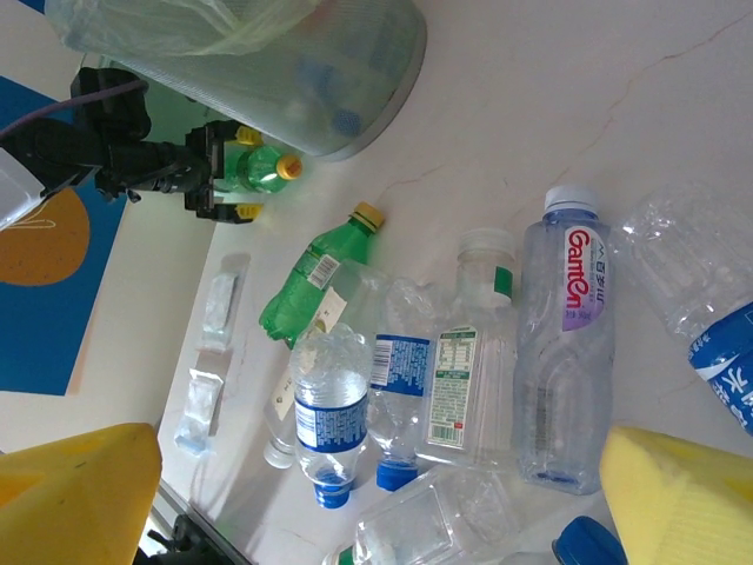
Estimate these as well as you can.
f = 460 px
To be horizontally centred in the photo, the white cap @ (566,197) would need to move left.
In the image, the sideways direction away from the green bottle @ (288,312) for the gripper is right.
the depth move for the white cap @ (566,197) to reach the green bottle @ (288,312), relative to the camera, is farther
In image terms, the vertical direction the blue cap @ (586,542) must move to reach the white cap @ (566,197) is up.
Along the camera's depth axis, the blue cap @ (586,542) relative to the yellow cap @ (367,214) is closer.
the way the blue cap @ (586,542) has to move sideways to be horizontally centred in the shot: left.
